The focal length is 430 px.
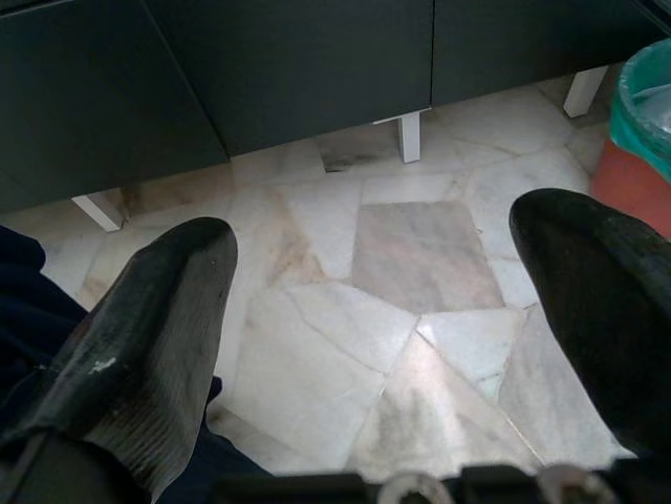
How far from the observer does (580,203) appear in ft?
0.266

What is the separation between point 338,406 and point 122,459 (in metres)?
0.692

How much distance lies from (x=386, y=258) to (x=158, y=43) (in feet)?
1.731

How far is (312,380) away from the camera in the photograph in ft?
2.442

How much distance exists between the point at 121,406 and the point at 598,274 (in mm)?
77

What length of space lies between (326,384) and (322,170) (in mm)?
489

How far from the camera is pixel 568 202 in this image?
0.083 meters

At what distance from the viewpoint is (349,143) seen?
3.339 ft

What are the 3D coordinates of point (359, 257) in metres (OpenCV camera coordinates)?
(0.041, 0.021, 0.854)

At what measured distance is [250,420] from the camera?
2.392ft

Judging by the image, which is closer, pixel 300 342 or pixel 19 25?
pixel 19 25

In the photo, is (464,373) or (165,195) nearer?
(464,373)

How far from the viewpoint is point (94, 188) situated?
0.783 meters

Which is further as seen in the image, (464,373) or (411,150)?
(411,150)

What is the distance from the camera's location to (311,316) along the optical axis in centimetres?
80.8

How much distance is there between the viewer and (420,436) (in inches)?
26.33

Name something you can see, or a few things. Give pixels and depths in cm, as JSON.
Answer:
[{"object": "marble floor", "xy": [418, 252], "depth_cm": 83.6}]

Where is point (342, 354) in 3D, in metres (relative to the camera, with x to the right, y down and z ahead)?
(0.006, 0.192, 0.759)
